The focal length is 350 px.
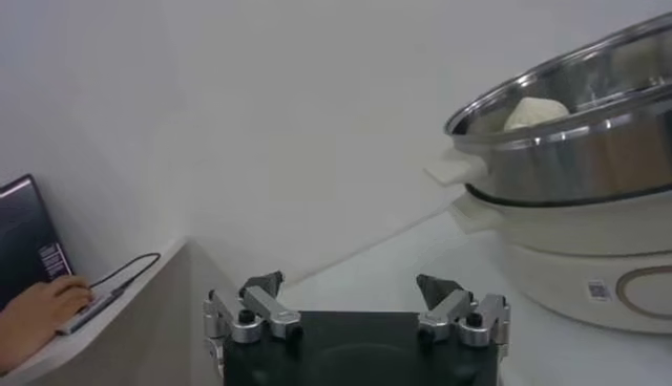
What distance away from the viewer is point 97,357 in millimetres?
806

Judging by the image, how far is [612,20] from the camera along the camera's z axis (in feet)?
2.07

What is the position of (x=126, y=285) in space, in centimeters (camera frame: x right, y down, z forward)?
(-31.8, 13.7, 51.5)

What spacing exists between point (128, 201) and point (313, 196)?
38.1cm

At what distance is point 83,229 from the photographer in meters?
0.72

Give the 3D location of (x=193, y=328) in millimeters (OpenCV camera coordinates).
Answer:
(-330, 307, 787)

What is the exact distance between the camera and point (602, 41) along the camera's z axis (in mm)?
428

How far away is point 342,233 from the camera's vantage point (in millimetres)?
725

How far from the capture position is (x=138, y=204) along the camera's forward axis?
0.71m

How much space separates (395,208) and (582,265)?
0.41 m

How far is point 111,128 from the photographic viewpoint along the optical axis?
26.21 inches

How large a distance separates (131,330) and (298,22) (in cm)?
76.2

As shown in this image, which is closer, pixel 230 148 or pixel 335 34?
pixel 335 34

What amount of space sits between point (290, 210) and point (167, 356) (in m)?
0.47

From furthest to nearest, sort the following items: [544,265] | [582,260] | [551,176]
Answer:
1. [544,265]
2. [582,260]
3. [551,176]

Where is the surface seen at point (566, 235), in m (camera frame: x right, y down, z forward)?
(0.207, 0.037, 0.309)

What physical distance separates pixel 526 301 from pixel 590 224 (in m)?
0.16

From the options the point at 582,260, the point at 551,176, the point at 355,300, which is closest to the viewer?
the point at 551,176

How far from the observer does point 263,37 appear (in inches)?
24.65

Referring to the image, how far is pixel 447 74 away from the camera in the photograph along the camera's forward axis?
0.65 meters

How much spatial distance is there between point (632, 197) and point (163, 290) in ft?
2.66

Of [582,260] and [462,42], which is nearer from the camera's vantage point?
[582,260]

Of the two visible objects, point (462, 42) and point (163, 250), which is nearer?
point (462, 42)
